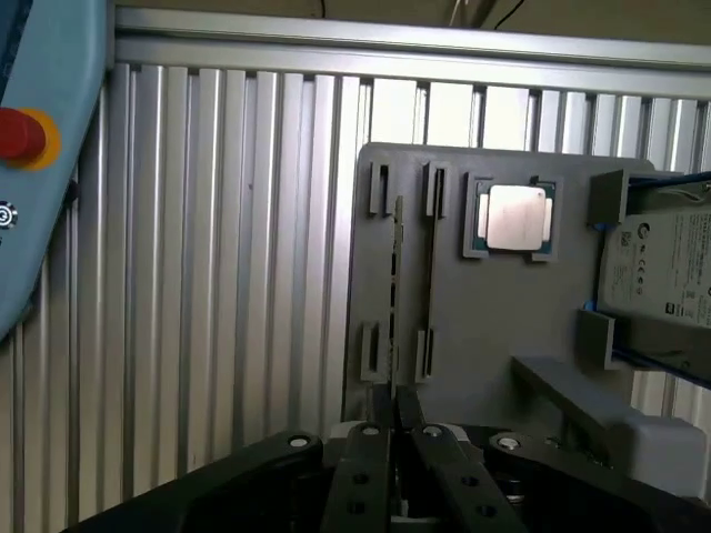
Edge to edge, how wide is the square silver processor socket? -> Approximately 4.9 centimetres.
What's the z-distance of the square silver processor socket from the camera? -> Approximately 28.8 centimetres.
